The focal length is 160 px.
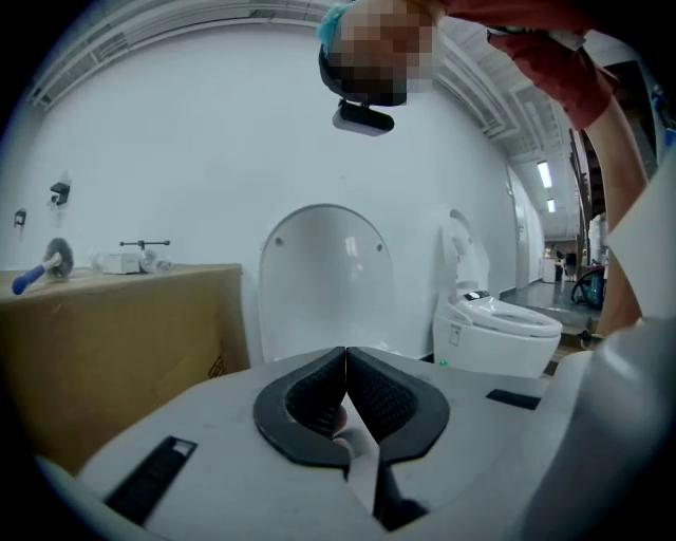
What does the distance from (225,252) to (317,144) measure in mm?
579

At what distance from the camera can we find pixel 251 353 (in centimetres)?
53.3

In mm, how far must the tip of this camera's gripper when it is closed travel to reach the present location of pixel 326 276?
293

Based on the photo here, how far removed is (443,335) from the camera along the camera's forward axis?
0.695 m

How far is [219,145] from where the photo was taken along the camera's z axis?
44.1 centimetres

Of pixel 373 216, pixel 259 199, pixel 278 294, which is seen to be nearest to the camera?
pixel 278 294

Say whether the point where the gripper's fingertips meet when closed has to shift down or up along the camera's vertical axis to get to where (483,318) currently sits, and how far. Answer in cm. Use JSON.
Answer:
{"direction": "down", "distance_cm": 15.3}

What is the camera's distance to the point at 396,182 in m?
0.739

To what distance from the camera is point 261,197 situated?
1.726 feet

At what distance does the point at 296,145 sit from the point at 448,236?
0.836m

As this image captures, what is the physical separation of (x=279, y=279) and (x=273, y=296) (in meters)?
0.041

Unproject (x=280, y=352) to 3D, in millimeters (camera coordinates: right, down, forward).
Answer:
(-148, 201, 346)

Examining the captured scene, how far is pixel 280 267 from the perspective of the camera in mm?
351

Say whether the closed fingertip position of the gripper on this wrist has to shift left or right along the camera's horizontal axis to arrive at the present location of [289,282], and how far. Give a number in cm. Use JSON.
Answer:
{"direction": "left", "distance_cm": 12.8}

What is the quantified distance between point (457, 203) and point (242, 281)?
1.364m

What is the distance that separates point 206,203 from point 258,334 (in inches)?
20.66

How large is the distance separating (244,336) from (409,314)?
78.0cm

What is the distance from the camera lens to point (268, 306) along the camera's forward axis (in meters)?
0.337

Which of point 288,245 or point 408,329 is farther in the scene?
point 408,329

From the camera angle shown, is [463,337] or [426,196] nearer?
[463,337]

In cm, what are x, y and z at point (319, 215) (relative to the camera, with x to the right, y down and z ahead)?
(-5.6, -13.8, 39.2)

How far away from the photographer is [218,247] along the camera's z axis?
0.481m

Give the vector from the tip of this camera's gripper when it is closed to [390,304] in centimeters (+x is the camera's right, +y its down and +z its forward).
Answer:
(13.2, 5.0, 33.3)

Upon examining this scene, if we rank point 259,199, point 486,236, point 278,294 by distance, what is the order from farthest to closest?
point 486,236 → point 259,199 → point 278,294

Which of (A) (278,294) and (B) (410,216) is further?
(B) (410,216)

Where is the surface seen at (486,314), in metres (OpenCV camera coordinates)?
(0.612, 0.192, 0.524)

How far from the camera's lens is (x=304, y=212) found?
14.93 inches
